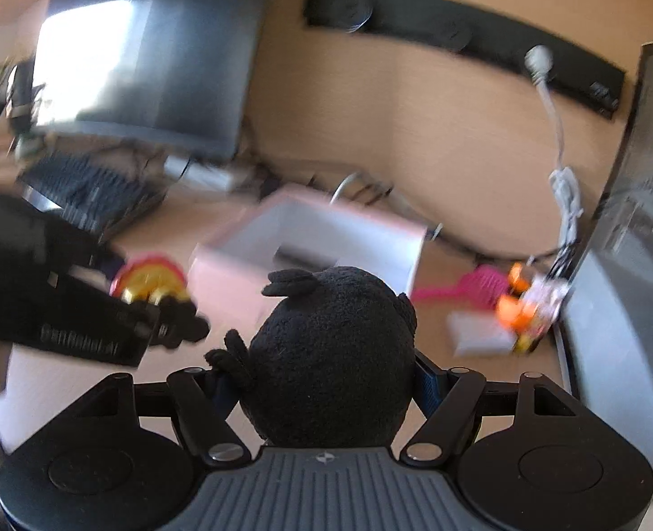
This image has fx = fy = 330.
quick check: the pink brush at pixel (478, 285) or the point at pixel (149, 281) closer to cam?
point at pixel (149, 281)
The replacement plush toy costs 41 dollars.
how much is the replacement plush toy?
The replacement plush toy costs 41 dollars.
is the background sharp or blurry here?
The background is a bit soft and blurry, though the objects can still be made out.
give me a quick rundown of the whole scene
A black gripper is holding a dark plush toy over a cluttered desk. Behind it are an open pink box with a white interior, a monitor and keyboard, a pink brush-like item and some orange objects. A second dark arm reaches in from the left, and a power strip is mounted on the wall panel.
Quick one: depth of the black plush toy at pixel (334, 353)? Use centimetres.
9.9
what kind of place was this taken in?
It looks like a computer desk or workstation with a light wood-coloured surface.
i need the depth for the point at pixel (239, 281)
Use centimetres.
28.8
